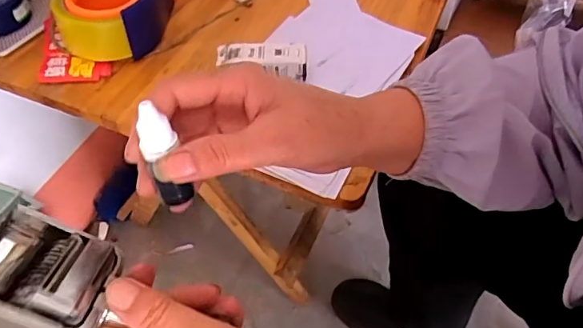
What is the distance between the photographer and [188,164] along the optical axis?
0.850 ft

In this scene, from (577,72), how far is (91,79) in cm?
44.6

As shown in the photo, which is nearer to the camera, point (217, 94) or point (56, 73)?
point (217, 94)

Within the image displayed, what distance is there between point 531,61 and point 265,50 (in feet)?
0.811

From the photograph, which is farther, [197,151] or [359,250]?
[359,250]

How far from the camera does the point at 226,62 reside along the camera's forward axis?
49.0cm

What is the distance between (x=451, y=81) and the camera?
0.311 meters

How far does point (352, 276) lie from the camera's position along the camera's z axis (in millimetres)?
955

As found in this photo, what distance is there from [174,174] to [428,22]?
0.417 meters

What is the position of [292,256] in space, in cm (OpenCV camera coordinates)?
(0.2, 15.5, 82.4)

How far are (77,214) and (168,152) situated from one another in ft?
2.775

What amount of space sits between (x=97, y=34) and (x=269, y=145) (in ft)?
1.042

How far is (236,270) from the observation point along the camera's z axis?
940mm

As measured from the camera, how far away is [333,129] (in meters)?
0.276

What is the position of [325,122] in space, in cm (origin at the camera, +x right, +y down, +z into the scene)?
(2.0, -2.4, 27.6)

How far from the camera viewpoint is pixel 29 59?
0.538 m

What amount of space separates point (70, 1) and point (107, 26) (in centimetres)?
5.2

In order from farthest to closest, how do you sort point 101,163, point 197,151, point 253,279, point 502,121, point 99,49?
point 101,163 > point 253,279 > point 99,49 > point 502,121 > point 197,151

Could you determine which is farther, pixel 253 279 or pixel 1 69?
pixel 253 279

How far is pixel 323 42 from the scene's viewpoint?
537mm

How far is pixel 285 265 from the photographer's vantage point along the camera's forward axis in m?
0.819

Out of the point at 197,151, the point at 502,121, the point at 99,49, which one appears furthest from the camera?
the point at 99,49

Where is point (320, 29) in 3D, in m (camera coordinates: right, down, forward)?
(0.034, -0.154, 0.556)
